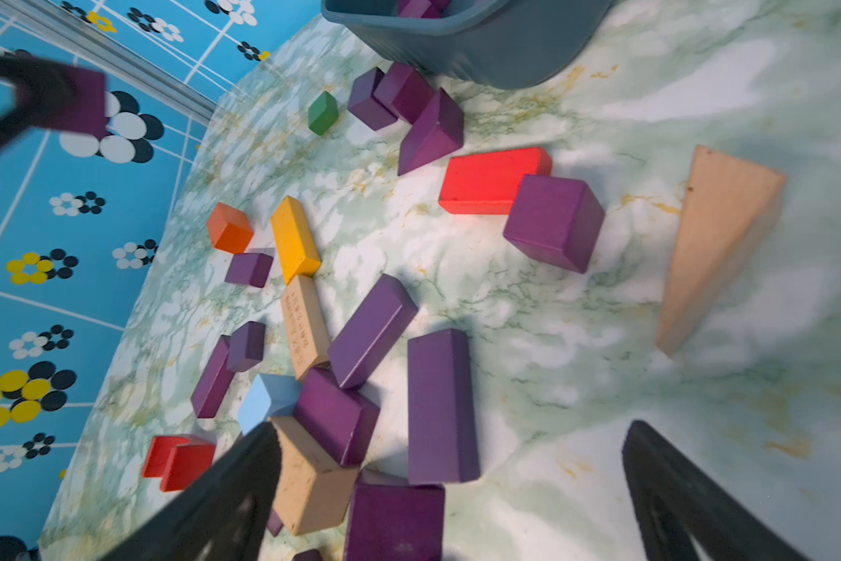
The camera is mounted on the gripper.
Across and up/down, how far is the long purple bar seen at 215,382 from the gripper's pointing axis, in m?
Left: 0.188 m, down: 0.140 m.
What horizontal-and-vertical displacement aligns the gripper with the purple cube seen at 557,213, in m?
Right: 0.045 m, up: 0.033 m.
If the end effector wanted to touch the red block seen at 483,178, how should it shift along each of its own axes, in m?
Right: 0.021 m, up: 0.030 m, forward: 0.122 m.
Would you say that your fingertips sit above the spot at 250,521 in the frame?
Yes.
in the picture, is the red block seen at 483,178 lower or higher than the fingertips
Higher.
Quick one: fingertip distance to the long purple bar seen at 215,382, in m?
0.277 m.
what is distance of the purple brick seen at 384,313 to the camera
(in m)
0.201 m.
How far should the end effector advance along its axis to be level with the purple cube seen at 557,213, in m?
0.069 m.
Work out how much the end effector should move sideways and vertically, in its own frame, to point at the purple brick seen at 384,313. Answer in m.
Left: 0.033 m, down: 0.037 m.
